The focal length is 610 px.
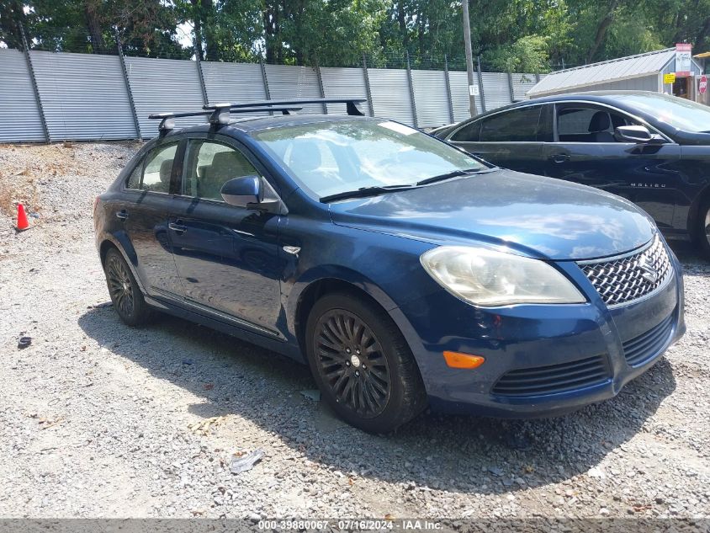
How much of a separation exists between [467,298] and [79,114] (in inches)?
655

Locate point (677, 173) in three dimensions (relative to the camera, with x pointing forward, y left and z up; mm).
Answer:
(5506, -2896, 838)

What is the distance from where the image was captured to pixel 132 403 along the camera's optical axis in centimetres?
393

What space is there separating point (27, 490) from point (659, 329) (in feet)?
10.9

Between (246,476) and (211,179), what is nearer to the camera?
(246,476)

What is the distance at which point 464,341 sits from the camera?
272 centimetres

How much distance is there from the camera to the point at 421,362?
2.86 m

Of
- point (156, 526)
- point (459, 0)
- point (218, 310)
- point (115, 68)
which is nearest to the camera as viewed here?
point (156, 526)

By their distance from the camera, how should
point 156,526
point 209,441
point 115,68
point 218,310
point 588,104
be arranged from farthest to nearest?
point 115,68 → point 588,104 → point 218,310 → point 209,441 → point 156,526

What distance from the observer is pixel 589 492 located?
104 inches

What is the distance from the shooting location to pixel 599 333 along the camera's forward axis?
107 inches

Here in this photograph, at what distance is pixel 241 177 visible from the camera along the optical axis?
3.79 metres

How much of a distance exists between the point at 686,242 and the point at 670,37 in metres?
44.5

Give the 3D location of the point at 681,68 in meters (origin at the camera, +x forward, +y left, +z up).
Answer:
(22.27, -11.87, 7.18)

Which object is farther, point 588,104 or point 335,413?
point 588,104

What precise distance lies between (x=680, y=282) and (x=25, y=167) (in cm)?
1321

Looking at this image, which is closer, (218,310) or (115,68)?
(218,310)

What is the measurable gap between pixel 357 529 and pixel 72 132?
54.3 ft

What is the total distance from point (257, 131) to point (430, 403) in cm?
215

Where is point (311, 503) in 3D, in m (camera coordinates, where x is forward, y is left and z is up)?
(2.74, 0.19, -1.06)

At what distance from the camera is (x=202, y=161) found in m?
4.39

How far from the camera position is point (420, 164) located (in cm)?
413

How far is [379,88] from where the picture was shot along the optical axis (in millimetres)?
25751
